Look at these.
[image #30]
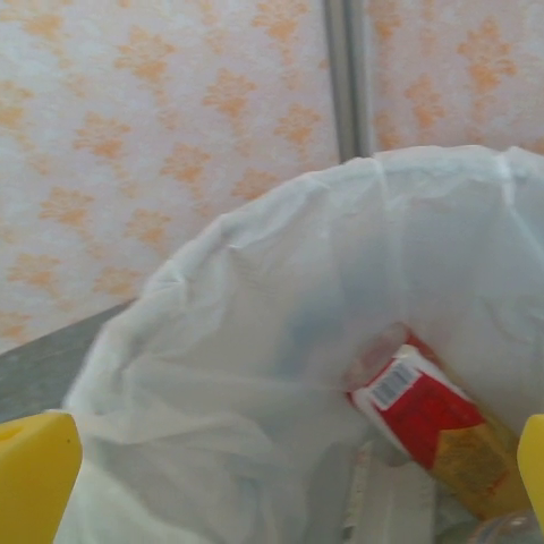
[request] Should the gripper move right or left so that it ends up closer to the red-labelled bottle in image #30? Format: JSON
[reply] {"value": "right"}
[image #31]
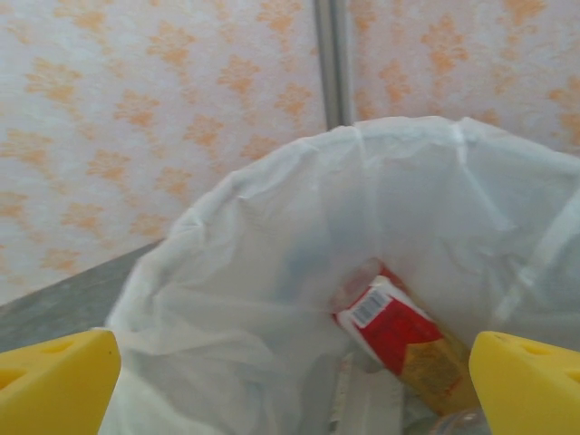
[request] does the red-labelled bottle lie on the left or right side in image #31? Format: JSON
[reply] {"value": "right"}
